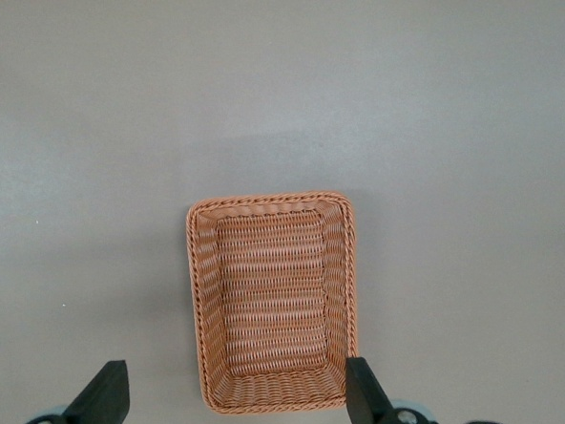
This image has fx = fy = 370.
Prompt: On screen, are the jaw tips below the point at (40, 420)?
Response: no

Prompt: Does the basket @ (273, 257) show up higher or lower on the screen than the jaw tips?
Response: higher

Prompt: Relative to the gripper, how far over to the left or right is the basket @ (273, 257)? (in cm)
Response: right by 3.3

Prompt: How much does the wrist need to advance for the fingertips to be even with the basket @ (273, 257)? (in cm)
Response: 43.3

